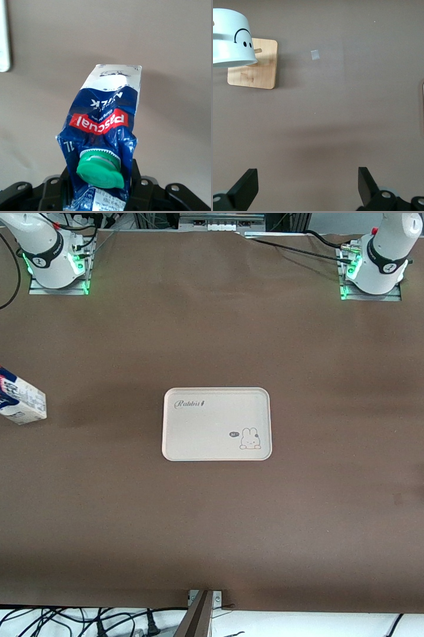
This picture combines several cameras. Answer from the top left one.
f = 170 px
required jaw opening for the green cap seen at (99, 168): 30 mm
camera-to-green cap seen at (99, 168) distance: 112 mm
